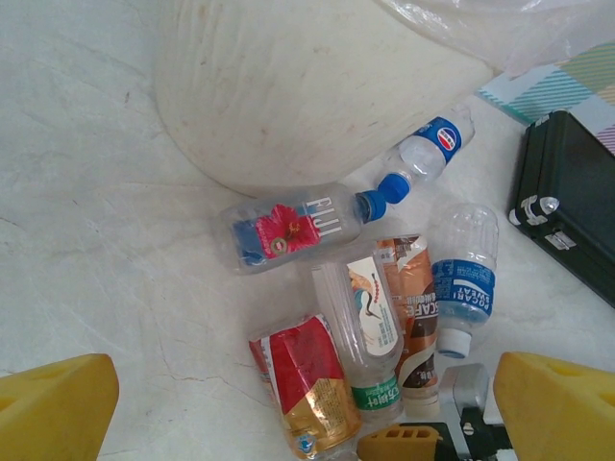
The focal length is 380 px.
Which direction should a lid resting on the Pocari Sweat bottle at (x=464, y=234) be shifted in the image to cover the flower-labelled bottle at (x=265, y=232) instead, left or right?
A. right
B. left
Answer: B
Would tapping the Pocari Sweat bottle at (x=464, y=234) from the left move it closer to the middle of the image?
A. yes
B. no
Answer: B
